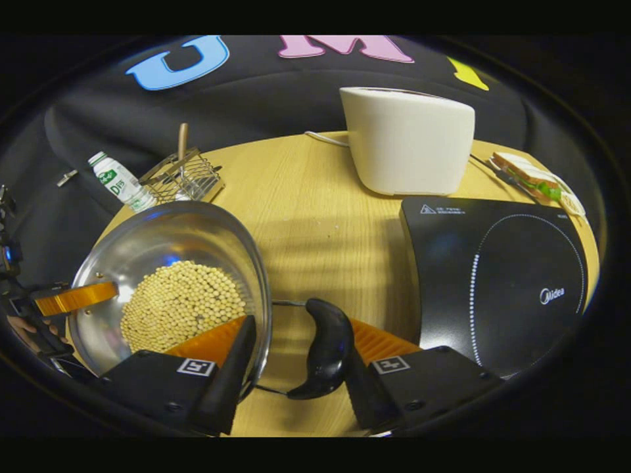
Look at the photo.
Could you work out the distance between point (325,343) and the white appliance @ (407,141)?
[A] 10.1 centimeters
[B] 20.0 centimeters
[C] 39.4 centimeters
B
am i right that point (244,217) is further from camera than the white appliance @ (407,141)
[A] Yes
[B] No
A
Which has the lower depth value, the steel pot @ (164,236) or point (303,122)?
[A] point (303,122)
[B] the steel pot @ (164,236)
B
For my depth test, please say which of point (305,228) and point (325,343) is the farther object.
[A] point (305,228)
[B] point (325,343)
A
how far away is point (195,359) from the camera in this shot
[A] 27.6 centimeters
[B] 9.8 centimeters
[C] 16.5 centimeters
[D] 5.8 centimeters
D
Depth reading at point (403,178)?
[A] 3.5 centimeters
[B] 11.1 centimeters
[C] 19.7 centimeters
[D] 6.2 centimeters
C
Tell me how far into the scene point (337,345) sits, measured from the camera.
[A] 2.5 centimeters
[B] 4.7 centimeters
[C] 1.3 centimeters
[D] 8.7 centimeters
D
